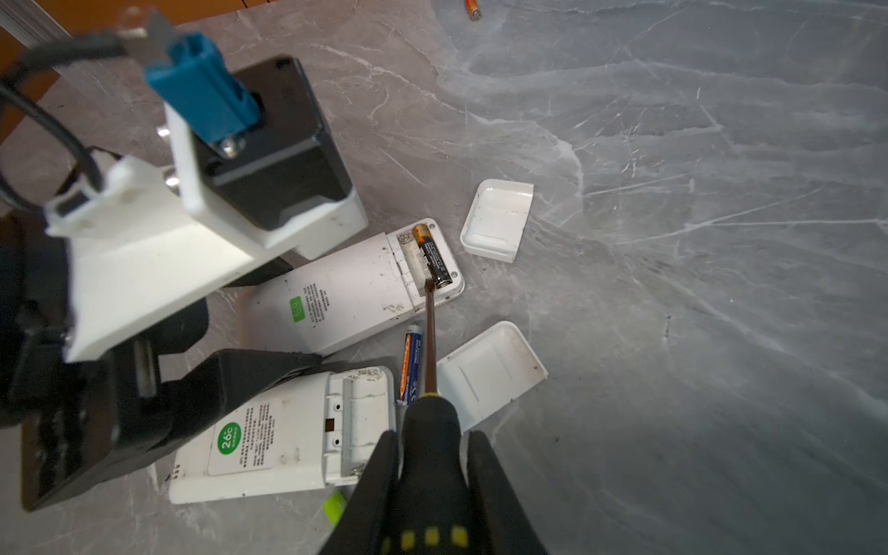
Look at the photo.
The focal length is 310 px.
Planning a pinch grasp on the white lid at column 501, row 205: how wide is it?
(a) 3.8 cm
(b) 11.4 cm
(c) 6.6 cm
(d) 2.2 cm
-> (a) 3.8 cm
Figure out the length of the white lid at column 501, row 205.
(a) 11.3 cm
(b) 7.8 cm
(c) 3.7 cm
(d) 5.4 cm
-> (d) 5.4 cm
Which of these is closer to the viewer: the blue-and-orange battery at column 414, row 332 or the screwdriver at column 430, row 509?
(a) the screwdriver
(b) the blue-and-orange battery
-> (a) the screwdriver
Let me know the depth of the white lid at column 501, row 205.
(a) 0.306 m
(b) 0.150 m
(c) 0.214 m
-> (c) 0.214 m
